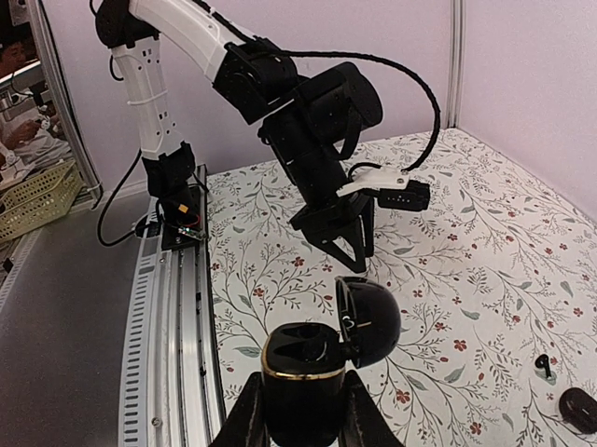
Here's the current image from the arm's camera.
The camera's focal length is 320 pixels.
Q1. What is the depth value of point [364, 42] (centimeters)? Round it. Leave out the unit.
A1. 68

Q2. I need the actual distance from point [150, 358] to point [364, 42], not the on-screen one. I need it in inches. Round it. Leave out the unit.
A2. 31

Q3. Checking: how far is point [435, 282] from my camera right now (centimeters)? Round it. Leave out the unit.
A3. 40

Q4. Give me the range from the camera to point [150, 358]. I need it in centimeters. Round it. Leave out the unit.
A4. 35

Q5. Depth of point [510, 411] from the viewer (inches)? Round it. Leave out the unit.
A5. 10

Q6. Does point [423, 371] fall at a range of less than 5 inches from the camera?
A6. No.

